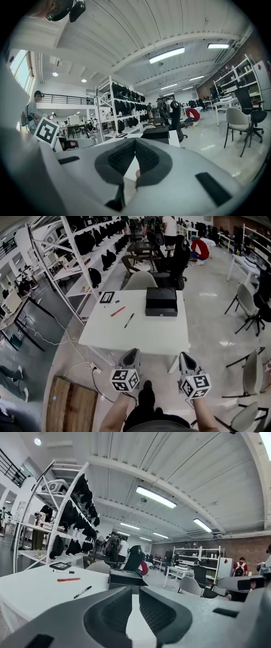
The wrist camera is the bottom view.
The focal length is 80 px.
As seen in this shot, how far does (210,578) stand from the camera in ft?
8.391

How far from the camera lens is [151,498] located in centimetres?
263.5

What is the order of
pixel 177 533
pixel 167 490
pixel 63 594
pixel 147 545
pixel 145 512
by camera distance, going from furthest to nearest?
pixel 147 545
pixel 177 533
pixel 145 512
pixel 167 490
pixel 63 594

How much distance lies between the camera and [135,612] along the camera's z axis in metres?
0.270

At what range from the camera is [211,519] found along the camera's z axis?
92.43 inches

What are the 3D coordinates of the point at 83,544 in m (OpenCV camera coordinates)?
(-1.134, 0.085, 1.645)

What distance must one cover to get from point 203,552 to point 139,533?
3689 millimetres

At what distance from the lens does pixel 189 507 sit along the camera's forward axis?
2.465 m

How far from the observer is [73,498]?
106.4 cm

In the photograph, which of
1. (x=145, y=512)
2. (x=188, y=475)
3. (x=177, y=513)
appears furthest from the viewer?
(x=145, y=512)

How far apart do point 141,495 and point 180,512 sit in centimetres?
160.3

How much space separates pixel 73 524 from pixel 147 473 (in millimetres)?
1860

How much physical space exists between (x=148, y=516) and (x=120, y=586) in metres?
3.613

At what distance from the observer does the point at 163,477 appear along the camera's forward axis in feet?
5.623

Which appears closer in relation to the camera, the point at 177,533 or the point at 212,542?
the point at 212,542

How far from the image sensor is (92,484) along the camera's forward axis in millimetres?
2254

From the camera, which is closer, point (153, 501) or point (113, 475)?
point (113, 475)

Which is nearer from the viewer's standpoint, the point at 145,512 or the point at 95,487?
the point at 95,487

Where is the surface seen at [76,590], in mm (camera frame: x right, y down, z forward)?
(-282, 232, 306)

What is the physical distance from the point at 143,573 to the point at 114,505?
2948mm

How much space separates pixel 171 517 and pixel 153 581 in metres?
2.811

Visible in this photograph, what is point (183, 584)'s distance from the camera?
1.228 m

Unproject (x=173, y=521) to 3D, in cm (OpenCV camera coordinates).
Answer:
(179.5, -90.4, 371.7)
